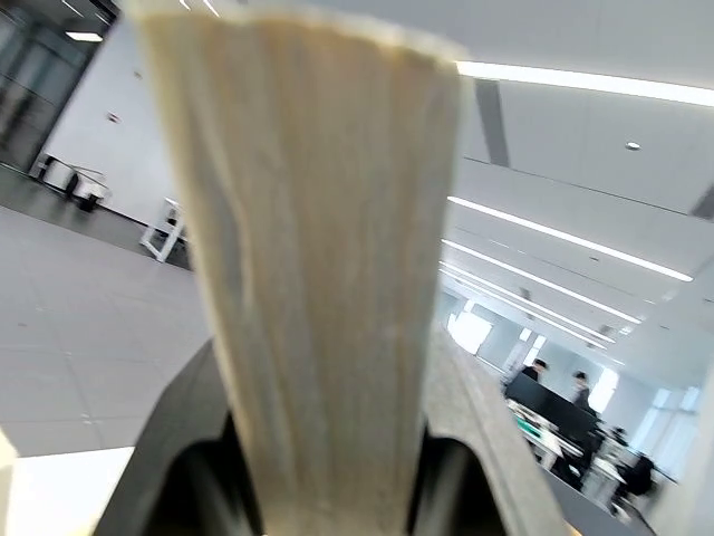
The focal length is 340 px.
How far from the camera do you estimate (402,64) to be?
4.8 cm

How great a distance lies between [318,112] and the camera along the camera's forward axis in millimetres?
49

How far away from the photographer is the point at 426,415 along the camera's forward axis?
60 mm

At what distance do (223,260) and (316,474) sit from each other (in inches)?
1.62

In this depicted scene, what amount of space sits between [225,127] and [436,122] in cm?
3.1

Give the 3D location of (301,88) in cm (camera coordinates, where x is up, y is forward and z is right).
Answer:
(2.7, 4.8, -0.7)

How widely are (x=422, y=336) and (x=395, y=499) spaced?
0.031 metres

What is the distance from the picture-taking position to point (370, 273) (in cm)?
5.6

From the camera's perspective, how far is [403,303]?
0.187ft

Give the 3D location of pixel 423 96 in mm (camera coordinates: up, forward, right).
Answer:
(27, 49, 10)

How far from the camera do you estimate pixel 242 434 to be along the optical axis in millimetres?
60

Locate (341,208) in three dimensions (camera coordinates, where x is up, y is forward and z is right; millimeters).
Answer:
(12, 54, -2)

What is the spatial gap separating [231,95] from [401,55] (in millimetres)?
25

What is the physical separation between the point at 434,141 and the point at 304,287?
31 millimetres

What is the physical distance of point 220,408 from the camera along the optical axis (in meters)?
0.061

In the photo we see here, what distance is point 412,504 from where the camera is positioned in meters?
0.062

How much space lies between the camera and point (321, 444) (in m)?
0.060

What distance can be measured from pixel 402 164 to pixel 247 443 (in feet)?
0.179
